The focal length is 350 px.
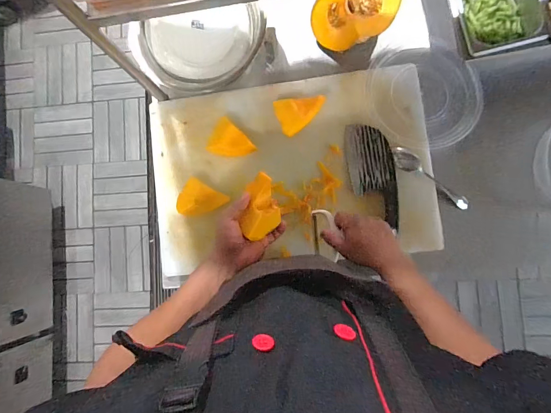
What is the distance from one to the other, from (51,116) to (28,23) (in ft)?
1.828

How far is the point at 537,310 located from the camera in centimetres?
149.4

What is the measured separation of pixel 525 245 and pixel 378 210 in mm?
1091

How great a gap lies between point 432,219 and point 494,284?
3.344ft

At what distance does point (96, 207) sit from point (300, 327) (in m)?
1.563

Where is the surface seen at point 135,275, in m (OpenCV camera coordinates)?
(-0.642, 0.314, 1.569)

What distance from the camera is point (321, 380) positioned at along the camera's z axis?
0.271 m

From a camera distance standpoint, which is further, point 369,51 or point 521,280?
point 521,280

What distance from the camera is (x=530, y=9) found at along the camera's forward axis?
2.416 feet

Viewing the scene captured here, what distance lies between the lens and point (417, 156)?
2.449 feet

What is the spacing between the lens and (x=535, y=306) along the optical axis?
1.491m

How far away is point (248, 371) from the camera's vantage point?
11.11 inches

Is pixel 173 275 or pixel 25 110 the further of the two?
pixel 25 110

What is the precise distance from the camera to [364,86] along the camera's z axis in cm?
75.5

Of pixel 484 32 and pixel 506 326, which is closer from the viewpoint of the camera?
pixel 484 32

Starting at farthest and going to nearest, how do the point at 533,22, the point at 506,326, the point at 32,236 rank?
the point at 506,326
the point at 32,236
the point at 533,22

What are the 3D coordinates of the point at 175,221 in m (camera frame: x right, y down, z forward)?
(-0.226, 0.034, 0.776)

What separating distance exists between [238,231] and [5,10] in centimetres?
196.6

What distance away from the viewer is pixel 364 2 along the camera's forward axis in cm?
69.1

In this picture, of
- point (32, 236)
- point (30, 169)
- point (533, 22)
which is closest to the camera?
point (533, 22)

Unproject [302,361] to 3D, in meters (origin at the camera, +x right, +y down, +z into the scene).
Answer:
(0.021, 0.127, 0.287)

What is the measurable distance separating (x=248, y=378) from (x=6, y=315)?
136.2 centimetres

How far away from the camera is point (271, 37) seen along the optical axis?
761mm
